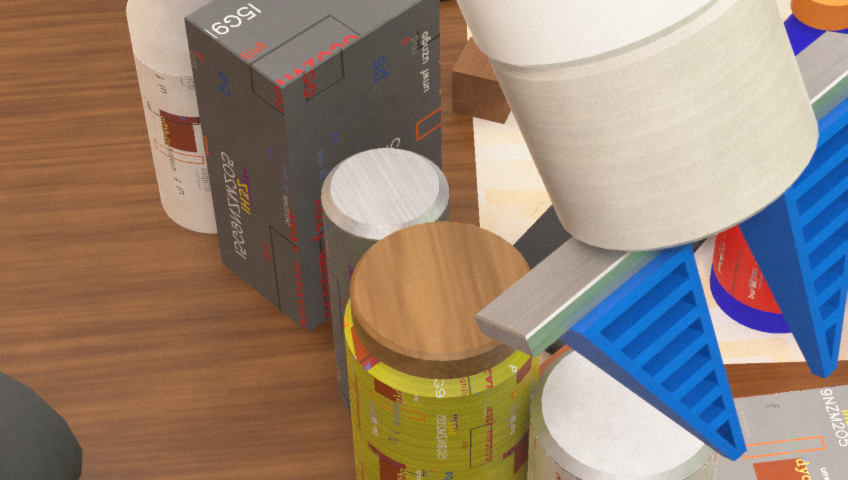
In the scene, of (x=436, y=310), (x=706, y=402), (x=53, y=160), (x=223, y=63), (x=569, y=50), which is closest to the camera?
(x=569, y=50)

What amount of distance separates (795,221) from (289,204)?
0.394 meters

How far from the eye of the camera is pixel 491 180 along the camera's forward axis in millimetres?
898

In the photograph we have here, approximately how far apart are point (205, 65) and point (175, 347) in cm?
14.8

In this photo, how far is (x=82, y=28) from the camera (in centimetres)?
98.9

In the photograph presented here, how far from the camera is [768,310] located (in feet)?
2.667

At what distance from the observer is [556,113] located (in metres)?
0.359

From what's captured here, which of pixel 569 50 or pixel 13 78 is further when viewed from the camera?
pixel 13 78

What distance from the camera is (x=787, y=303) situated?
1.393ft

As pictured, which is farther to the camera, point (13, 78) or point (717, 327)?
point (13, 78)

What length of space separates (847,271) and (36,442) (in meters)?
0.330

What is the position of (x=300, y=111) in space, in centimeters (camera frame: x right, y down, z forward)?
(-5.2, -5.5, 73.1)

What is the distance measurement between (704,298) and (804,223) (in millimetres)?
34

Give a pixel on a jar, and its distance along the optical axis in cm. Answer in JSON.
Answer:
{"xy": [436, 359], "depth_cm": 63.2}

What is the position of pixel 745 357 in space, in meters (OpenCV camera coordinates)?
(0.152, 0.056, 0.814)

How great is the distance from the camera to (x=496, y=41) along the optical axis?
1.167 ft

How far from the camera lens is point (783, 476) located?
0.748 metres

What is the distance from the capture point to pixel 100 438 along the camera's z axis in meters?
0.789
